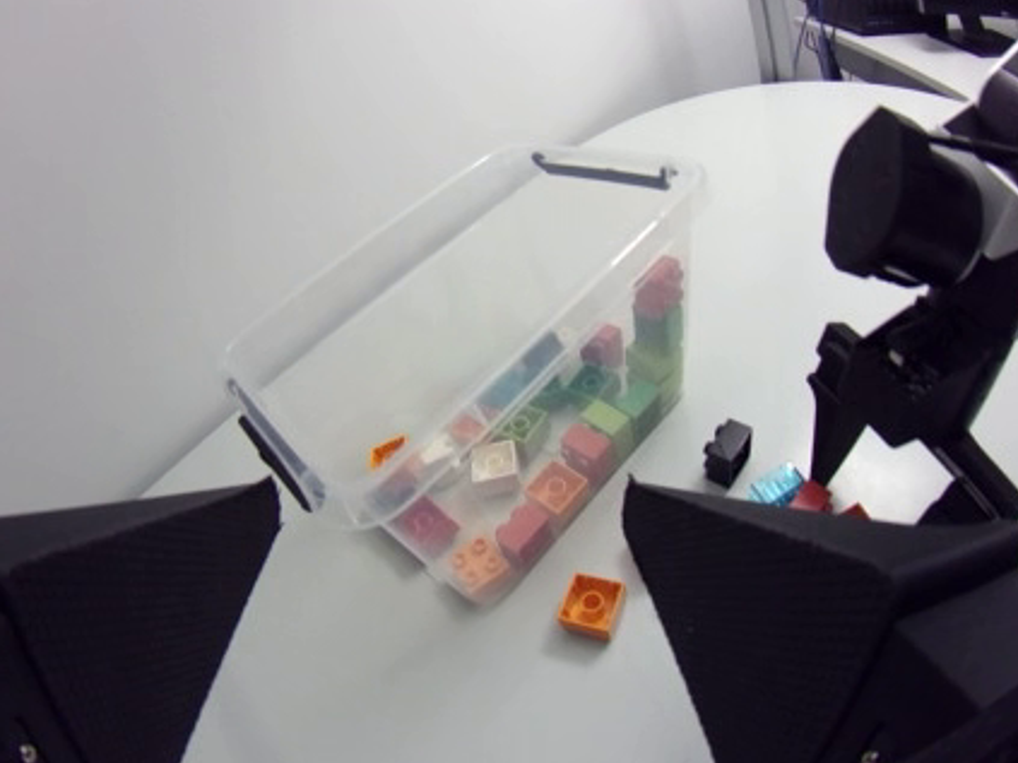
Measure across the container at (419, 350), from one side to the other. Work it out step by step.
Physical size ≈ 22.9 cm
Edges: (405, 212), (605, 477)
Size in the image = √((605 - 405)² + (477 - 212)²) = 332 px
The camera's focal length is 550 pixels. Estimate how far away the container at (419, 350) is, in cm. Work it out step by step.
Depth = focal length · physical size / size in the image = 550 · 22.9 / 332 = 37.9 cm
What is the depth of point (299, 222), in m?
0.601
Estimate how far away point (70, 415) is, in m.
0.490
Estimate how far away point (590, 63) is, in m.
0.807
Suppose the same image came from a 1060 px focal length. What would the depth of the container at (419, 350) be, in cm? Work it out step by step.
Depth = focal length · physical size / size in the image = 1060 · 22.9 / 332 = 73.1 cm
